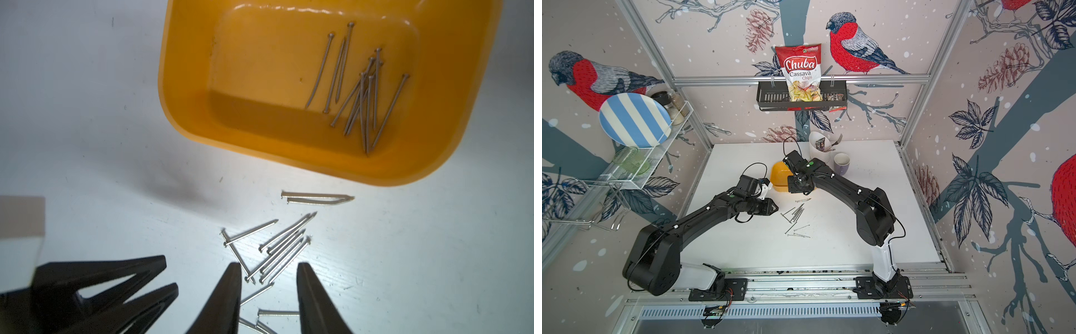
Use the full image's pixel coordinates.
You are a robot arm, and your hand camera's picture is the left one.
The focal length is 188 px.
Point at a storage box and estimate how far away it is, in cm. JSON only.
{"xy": [184, 109], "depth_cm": 18.9}
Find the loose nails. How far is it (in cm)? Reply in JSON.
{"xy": [284, 249], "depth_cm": 22.2}
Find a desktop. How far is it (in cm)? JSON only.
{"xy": [87, 145], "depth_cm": 27.7}
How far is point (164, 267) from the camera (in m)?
0.168
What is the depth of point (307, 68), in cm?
20.4
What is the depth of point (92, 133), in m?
0.273
